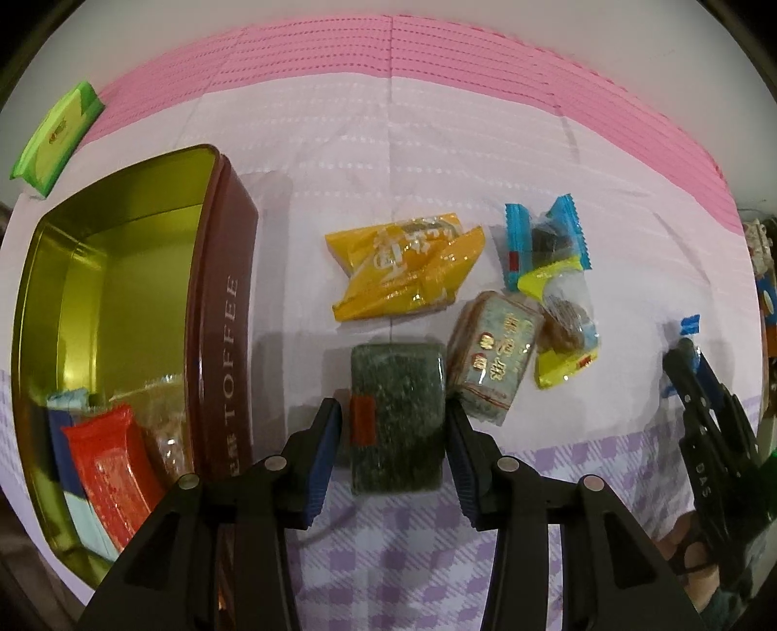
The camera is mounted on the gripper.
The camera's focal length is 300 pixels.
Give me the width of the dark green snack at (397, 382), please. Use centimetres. around 3.5 cm
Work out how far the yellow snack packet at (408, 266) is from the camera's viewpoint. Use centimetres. around 10.4 cm
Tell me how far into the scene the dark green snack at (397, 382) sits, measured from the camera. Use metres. around 0.109 m
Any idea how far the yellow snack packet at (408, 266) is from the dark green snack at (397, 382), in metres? around 0.042 m
